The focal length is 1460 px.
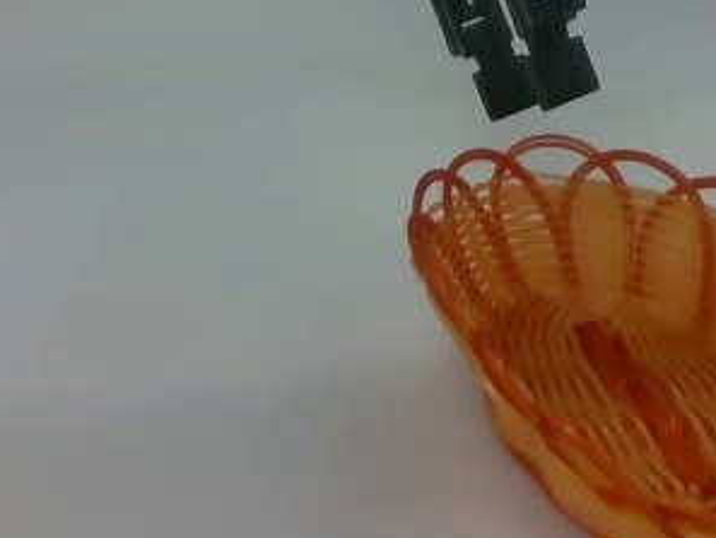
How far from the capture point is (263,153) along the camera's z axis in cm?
56.9

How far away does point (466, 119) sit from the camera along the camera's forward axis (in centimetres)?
60.0

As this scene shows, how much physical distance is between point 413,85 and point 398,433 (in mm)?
243

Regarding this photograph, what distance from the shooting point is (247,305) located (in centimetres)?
47.5

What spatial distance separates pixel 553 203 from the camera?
0.461 metres

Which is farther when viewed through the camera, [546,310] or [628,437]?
[546,310]

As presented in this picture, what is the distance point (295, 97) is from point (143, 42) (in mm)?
91

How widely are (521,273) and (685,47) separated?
0.266m

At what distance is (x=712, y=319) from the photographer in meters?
0.441

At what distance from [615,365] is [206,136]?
0.735ft

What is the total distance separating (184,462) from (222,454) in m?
0.011

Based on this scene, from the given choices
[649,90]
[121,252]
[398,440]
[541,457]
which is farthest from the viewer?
[649,90]

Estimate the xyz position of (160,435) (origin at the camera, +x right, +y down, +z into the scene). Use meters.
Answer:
(-0.055, 0.046, 0.416)

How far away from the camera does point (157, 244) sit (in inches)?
19.93

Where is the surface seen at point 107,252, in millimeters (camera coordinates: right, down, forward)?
(-85, -6, 501)

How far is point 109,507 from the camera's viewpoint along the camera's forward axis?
0.391 m

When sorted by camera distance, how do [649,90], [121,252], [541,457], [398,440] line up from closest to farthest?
[541,457]
[398,440]
[121,252]
[649,90]

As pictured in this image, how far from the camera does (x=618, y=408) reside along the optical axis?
0.401 meters

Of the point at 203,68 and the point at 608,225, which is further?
the point at 203,68

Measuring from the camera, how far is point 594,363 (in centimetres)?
41.9

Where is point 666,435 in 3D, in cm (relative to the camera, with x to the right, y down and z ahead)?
(8.2, 4.4, 39.4)

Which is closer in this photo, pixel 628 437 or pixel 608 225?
pixel 628 437
